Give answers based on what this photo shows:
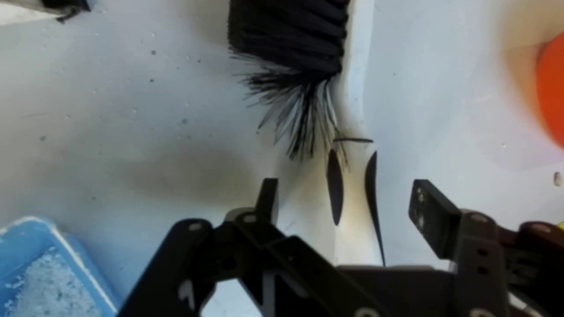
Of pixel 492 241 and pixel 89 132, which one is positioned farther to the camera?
pixel 89 132

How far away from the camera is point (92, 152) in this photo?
0.485 feet

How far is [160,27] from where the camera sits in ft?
0.530

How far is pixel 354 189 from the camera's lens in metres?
0.158

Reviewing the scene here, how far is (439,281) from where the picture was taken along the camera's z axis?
9.0cm

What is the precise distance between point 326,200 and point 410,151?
64 millimetres

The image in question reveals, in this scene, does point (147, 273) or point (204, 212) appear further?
point (204, 212)

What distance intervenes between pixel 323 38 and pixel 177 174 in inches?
3.80

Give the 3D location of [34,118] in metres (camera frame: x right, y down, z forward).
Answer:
(-0.111, -0.018, 0.143)

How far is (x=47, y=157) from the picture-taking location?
0.468ft

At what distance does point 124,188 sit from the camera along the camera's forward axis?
5.91 inches

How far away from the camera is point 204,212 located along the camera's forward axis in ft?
0.522

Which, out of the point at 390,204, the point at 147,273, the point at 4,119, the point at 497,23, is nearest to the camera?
the point at 147,273

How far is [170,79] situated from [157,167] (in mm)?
44

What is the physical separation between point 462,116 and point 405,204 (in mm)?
74

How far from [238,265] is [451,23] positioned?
0.210 m

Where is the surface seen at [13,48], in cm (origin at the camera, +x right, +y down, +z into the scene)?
(-12.0, -4.9, 14.3)

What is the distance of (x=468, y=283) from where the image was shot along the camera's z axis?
79 millimetres

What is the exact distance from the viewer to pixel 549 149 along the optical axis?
0.772 feet

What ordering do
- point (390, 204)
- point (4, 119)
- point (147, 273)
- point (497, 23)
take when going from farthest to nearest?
point (497, 23), point (390, 204), point (4, 119), point (147, 273)

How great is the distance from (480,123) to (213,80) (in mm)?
177

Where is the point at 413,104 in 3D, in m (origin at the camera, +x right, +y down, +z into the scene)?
(0.080, -0.035, 0.202)

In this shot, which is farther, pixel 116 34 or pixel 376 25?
pixel 376 25
